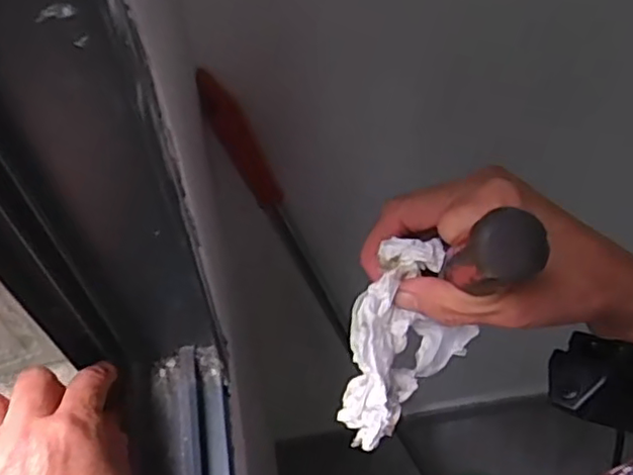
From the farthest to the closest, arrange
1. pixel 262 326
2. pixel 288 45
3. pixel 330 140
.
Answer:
pixel 262 326 → pixel 330 140 → pixel 288 45

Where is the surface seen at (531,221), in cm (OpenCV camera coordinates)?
(7.6, -0.6, 21.9)

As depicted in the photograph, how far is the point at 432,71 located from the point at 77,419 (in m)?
0.374

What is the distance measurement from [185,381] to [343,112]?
0.966 ft

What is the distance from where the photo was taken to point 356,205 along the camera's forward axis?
628 mm

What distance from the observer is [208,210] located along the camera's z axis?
0.535 meters

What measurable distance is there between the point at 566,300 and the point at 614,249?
0.141 ft

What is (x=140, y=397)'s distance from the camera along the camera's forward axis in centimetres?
37.6

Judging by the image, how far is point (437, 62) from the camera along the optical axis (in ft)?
1.656

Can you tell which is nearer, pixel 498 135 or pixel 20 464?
pixel 20 464

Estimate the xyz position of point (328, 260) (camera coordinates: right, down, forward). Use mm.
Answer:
(12, 24, 658)

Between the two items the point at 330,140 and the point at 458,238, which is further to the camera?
the point at 330,140

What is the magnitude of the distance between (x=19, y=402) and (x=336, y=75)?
0.355 meters

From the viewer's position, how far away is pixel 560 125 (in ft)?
1.744

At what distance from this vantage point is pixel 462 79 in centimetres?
51.4

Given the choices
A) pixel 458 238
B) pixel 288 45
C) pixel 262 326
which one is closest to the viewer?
pixel 458 238

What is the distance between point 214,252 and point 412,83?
8.89 inches

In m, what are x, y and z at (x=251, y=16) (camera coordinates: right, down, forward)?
(-0.052, -0.176, 0.498)

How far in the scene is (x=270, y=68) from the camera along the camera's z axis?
0.537m

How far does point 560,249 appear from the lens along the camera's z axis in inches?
10.89

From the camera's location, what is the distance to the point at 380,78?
0.531 meters

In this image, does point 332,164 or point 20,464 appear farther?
point 332,164

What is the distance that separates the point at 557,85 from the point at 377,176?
185 mm
